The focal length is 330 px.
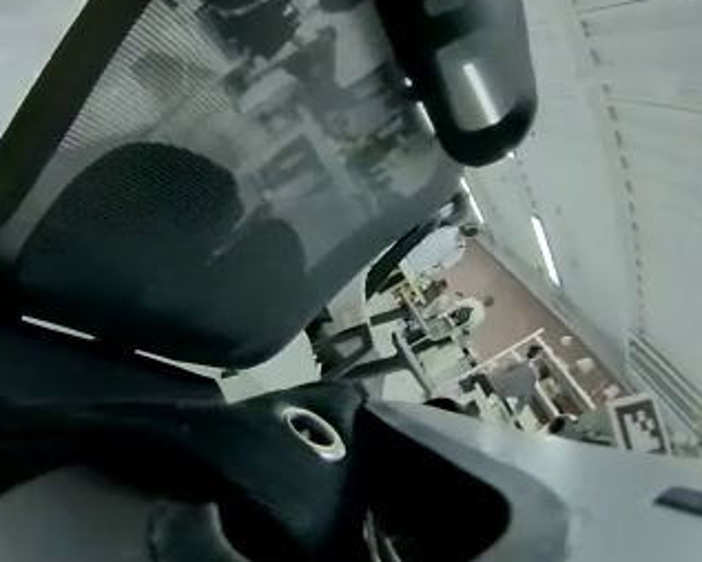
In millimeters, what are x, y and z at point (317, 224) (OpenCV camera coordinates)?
(-42, -71, 415)

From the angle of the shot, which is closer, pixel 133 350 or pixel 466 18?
pixel 466 18

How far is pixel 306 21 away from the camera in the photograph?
0.764 feet

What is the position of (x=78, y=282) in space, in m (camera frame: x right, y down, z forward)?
(-0.265, 0.008, 0.275)

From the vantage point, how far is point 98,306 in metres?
0.311

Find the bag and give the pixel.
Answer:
[222, 450]

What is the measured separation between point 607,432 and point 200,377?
1.868 ft

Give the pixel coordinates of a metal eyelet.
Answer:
[313, 432]

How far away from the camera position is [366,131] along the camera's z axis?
0.360 metres

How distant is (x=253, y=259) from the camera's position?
389 mm

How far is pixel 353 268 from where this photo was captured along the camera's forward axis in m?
0.519

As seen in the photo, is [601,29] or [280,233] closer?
[280,233]

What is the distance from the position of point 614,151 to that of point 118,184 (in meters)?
3.425

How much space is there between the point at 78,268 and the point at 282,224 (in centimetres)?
21.8

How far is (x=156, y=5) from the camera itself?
0.164m

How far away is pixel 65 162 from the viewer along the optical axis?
19.6 cm

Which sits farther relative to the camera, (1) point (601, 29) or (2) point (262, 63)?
(1) point (601, 29)

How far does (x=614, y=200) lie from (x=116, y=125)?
142.42 inches

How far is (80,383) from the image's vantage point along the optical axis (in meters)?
0.323
